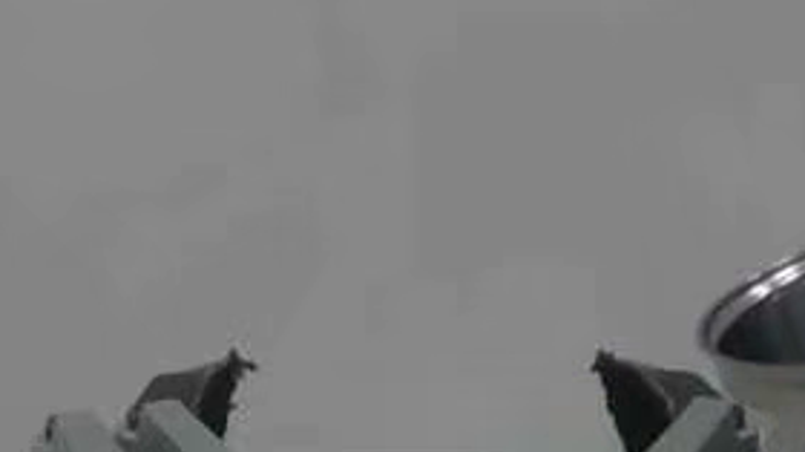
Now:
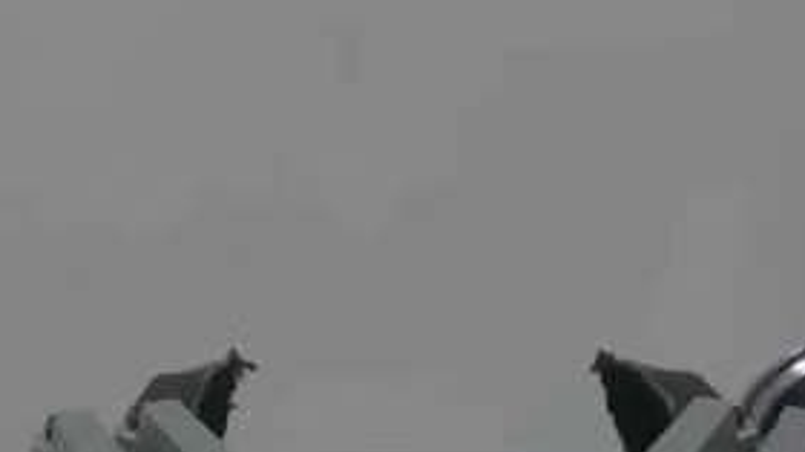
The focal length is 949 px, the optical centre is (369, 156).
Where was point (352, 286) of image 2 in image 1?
[332, 229]
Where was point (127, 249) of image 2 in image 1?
[112, 195]
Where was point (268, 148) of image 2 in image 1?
[248, 95]
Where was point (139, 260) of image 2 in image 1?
[123, 207]
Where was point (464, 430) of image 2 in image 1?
[442, 366]
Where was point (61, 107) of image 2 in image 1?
[43, 58]
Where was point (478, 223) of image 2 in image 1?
[454, 165]
